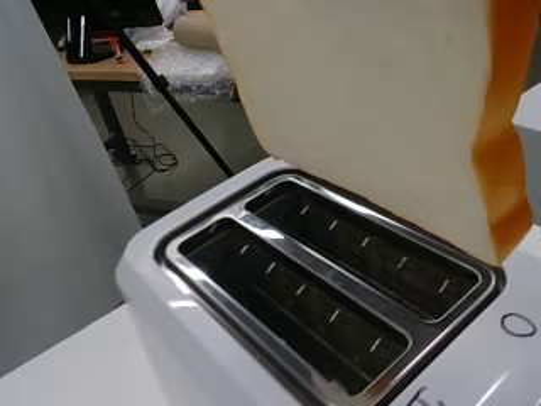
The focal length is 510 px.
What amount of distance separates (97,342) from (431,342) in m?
0.444

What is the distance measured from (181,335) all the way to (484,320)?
5.29 inches

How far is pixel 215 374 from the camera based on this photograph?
22.4cm

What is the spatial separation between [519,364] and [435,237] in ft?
0.246

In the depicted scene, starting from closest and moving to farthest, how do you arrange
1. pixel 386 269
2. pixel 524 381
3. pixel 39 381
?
pixel 524 381, pixel 386 269, pixel 39 381

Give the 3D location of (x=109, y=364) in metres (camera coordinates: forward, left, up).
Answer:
(0.532, 0.168, -0.166)

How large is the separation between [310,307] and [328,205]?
6.8 centimetres

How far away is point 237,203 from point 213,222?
1.9 centimetres

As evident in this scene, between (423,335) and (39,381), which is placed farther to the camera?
(39,381)

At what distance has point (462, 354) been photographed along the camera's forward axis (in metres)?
0.200

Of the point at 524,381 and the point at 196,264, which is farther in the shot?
the point at 196,264

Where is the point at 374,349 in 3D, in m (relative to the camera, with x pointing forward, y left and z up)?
(0.222, -0.044, -0.063)

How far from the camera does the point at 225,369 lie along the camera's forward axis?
8.58 inches

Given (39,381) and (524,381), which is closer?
(524,381)

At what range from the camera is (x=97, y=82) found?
1.445 meters

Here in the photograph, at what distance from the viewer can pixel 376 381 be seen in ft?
0.651

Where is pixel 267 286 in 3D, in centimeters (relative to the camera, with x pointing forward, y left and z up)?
(27.1, 0.3, -4.4)

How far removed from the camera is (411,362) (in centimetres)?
20.1

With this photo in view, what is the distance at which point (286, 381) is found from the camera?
0.206 m

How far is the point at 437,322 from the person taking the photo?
214 mm

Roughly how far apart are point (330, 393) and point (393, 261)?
0.274 feet

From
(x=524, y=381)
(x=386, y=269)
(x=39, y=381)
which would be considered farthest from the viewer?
(x=39, y=381)

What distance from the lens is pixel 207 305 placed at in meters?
0.250
